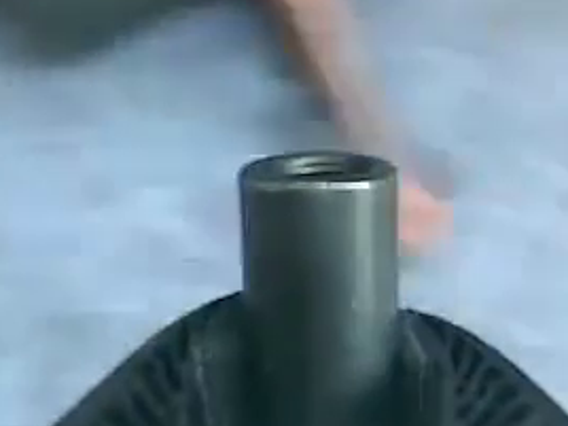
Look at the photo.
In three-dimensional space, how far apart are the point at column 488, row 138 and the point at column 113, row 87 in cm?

6.3 cm

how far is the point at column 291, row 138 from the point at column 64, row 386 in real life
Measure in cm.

5.4 cm

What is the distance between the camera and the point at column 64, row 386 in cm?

16.6 cm

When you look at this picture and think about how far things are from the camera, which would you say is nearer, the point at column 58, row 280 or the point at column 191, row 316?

The point at column 191, row 316

